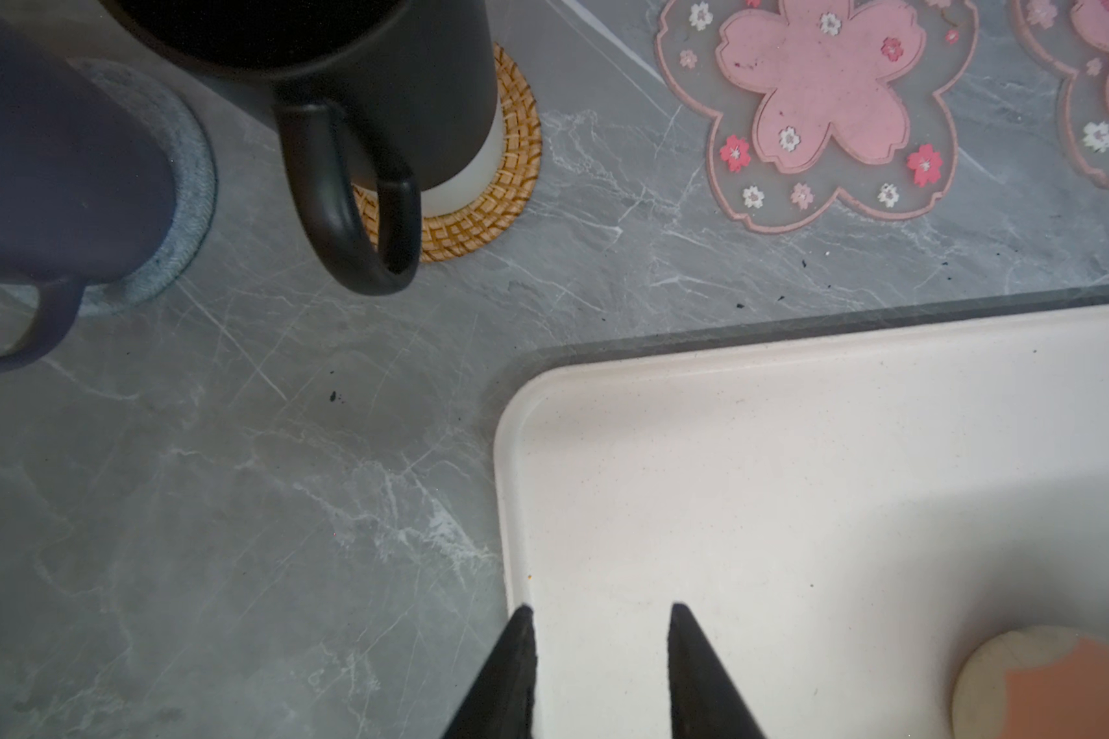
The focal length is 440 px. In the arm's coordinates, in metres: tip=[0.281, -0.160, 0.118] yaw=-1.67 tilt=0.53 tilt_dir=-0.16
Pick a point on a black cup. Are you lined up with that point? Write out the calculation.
Black cup: at (372, 67)
Where the gripper would land: (589, 517)
Gap right in the picture ≈ -0.053 m
Gap up in the picture ≈ 0.120 m
Picture right, in the arm's axes = (cos(yaw), sin(yaw)) = (cos(-1.67), sin(-1.67)) = (-0.099, -0.995)
Picture up, in the arm's axes = (-sin(yaw), cos(yaw)) = (0.995, -0.099)
Move = gap right * picture right + gap up * picture up = -0.053 * (-0.099, -0.995) + 0.120 * (0.995, -0.099) = (0.125, 0.041) m
Target = tip + move = (0.281, -0.160) + (0.125, 0.041) = (0.406, -0.119) m
Distance to move = sqrt(0.125^2 + 0.041^2) = 0.132 m
Lined up (within 0.02 m)? 0.132 >= 0.02, so no
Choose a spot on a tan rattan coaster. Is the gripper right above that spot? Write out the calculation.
Tan rattan coaster: at (514, 169)
Where the gripper would land: (589, 517)
Gap right in the picture ≈ -0.034 m
Gap up in the picture ≈ 0.148 m
Picture right, in the arm's axes = (cos(yaw), sin(yaw)) = (cos(-1.67), sin(-1.67)) = (-0.099, -0.995)
Picture up, in the arm's axes = (-sin(yaw), cos(yaw)) = (0.995, -0.099)
Move = gap right * picture right + gap up * picture up = -0.034 * (-0.099, -0.995) + 0.148 * (0.995, -0.099) = (0.151, 0.019) m
Target = tip + move = (0.281, -0.160) + (0.151, 0.019) = (0.432, -0.141) m
Distance to move = sqrt(0.151^2 + 0.019^2) = 0.152 m
Lined up (within 0.02 m)? 0.152 >= 0.02, so no
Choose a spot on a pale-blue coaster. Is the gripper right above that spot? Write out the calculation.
Pale-blue coaster: at (190, 181)
Where the gripper would land: (589, 517)
Gap right in the picture ≈ -0.179 m
Gap up in the picture ≈ 0.141 m
Picture right, in the arm's axes = (cos(yaw), sin(yaw)) = (cos(-1.67), sin(-1.67)) = (-0.099, -0.995)
Picture up, in the arm's axes = (-sin(yaw), cos(yaw)) = (0.995, -0.099)
Move = gap right * picture right + gap up * picture up = -0.179 * (-0.099, -0.995) + 0.141 * (0.995, -0.099) = (0.158, 0.164) m
Target = tip + move = (0.281, -0.160) + (0.158, 0.164) = (0.439, 0.004) m
Distance to move = sqrt(0.158^2 + 0.164^2) = 0.228 m
Lined up (within 0.02 m)? 0.228 >= 0.02, so no
